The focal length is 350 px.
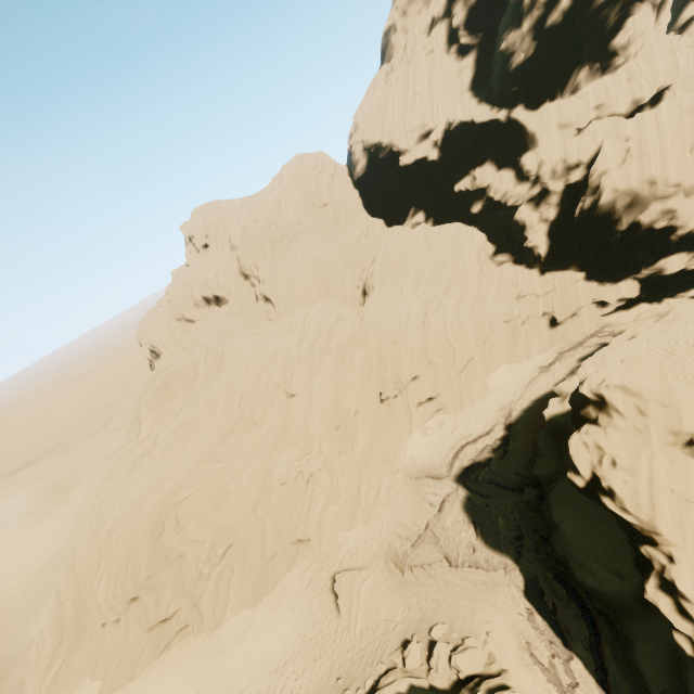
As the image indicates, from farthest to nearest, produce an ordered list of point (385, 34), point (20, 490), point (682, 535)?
point (20, 490)
point (385, 34)
point (682, 535)

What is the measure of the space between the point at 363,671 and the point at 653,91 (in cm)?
4546

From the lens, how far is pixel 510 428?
29.7 meters

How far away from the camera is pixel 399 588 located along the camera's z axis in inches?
886

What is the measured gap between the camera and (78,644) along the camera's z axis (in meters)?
24.7

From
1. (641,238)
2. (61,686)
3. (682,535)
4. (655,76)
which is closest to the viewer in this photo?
(682,535)

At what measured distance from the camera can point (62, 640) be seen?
2489 cm

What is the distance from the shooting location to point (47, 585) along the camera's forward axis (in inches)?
1335

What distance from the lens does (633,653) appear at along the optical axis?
15438 mm

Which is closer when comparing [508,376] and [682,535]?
[682,535]

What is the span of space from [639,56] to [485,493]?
1458 inches

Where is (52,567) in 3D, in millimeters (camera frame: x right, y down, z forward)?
(-30570, 22914, 36031)

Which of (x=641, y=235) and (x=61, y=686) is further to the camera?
(x=641, y=235)

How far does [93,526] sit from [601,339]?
45.2 m

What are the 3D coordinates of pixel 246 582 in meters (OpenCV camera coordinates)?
(-7.45, 17.52, 25.78)

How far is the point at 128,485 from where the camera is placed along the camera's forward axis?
84.3 feet

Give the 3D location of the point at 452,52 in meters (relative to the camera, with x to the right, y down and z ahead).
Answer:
(11.98, -33.35, 39.31)

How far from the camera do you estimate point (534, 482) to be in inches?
953

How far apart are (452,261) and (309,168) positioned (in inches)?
1062

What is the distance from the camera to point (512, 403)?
31.7 metres

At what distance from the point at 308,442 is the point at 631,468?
21671 millimetres

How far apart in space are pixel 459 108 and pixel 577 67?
1085 centimetres

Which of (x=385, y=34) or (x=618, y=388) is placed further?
(x=385, y=34)
